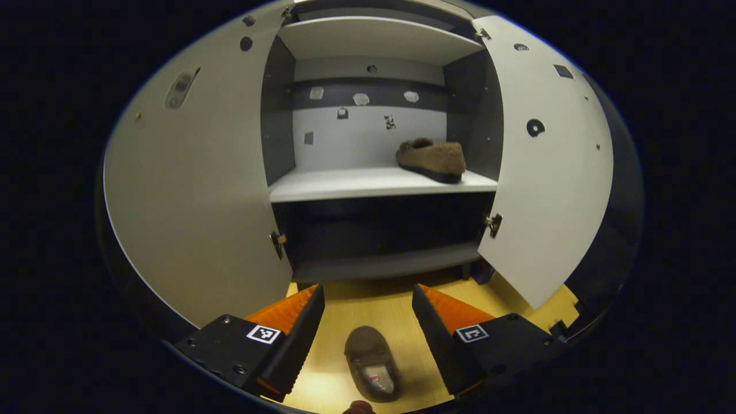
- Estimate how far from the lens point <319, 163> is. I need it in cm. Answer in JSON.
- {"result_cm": 51.8}
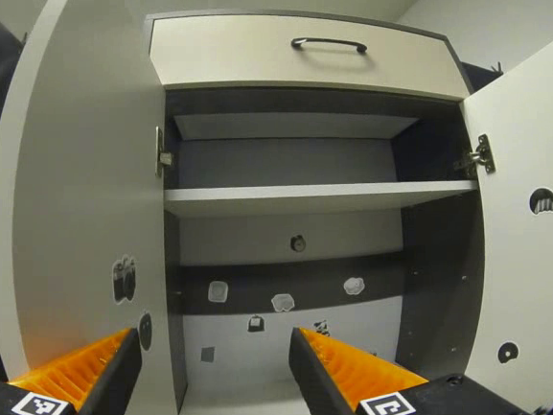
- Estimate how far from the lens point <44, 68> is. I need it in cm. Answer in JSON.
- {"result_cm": 9.9}
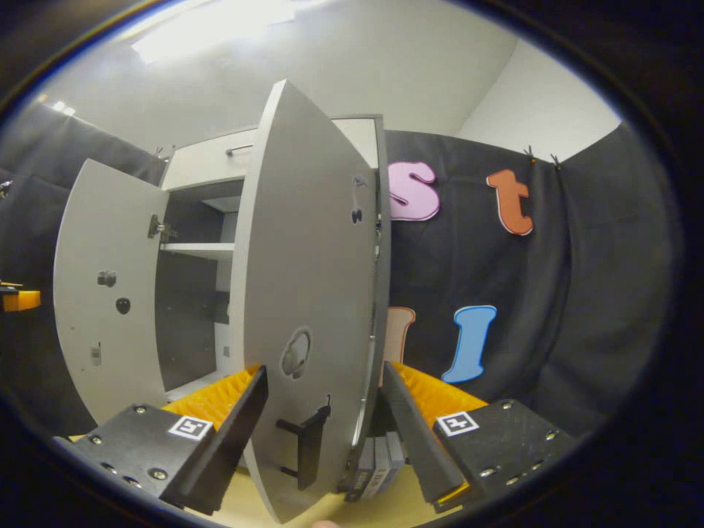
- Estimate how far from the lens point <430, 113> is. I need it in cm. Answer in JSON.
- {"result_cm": 151.1}
